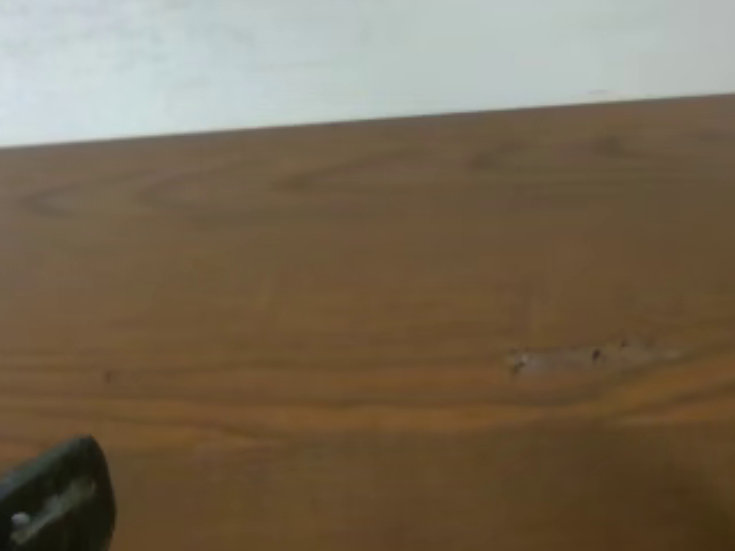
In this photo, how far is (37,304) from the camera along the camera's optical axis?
455 millimetres

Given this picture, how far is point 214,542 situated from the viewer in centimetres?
29.6

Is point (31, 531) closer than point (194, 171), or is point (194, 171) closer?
point (31, 531)

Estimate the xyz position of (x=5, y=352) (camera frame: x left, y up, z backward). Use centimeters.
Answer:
(18.7, -4.0, -42.2)

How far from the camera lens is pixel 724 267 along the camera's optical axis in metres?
0.375

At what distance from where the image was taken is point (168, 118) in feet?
2.004

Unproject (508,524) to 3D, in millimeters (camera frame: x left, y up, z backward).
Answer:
(-53, -92, -276)

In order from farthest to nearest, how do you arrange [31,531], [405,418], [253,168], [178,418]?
1. [253,168]
2. [178,418]
3. [405,418]
4. [31,531]

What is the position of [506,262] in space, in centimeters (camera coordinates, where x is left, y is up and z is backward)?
(-7.9, 0.7, -41.2)

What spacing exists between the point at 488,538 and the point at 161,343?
209 mm

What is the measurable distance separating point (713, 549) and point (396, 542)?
0.372ft

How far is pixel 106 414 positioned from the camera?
368mm

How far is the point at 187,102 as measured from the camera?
1.970 ft

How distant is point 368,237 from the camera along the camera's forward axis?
45.6 cm

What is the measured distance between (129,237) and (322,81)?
18.4 cm

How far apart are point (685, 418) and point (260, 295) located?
0.234 metres

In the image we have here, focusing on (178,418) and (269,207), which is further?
(269,207)

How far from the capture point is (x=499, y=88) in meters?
0.554

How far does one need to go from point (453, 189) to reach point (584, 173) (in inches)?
3.44

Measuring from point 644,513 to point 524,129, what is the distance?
33.9 cm

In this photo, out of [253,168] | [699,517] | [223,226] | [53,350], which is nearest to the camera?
[699,517]

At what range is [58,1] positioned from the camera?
22.49 inches

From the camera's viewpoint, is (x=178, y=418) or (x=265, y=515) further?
(x=178, y=418)
